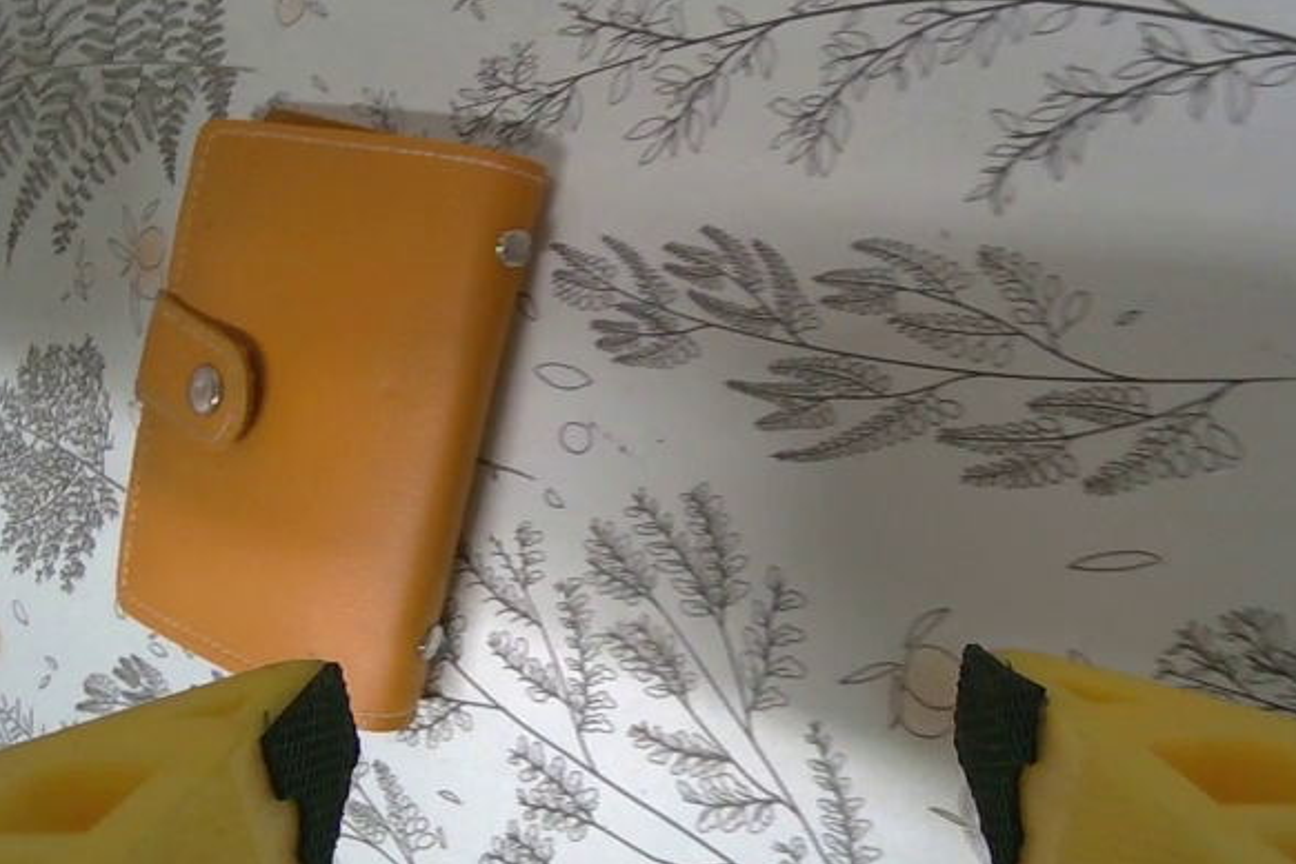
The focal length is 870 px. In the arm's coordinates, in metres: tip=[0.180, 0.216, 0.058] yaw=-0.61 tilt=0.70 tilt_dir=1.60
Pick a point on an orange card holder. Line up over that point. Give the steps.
Orange card holder: pixel (323, 347)
Spot straight below the gripper: (787, 624)
Gap right in the picture ≈ -0.078 m
Gap up in the picture ≈ 0.047 m
Picture right, in the arm's axes = (cos(yaw), sin(yaw)) = (cos(-0.61), sin(-0.61)) = (0.820, -0.573)
Picture up, in the arm's axes = (-sin(yaw), cos(yaw)) = (0.573, 0.820)
Move = gap right × picture right + gap up × picture up = -0.078 × (0.820, -0.573) + 0.047 × (0.573, 0.820) = (-0.037, 0.083) m
New position = tip + move = (0.180, 0.216) + (-0.037, 0.083) = (0.143, 0.299) m
Distance to move = √((-0.037)² + 0.083²) = 0.091 m
Lined up to begin with (within 0.02 m)? 0.091 ≥ 0.02, so no
